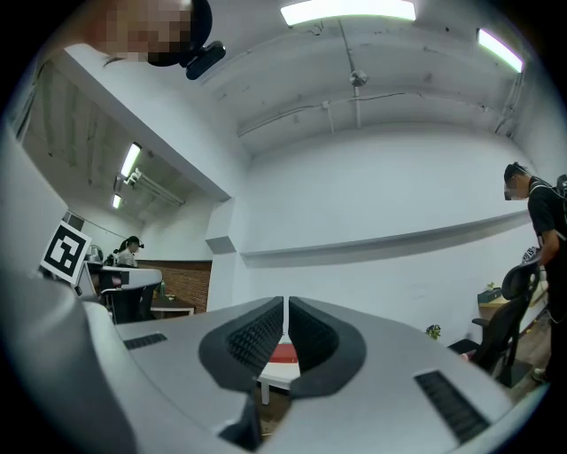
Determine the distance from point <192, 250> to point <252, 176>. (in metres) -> It's about 1.52 meters.
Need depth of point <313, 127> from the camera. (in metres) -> Maybe 1.67 meters.
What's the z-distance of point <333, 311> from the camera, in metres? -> It's about 0.07 meters away.
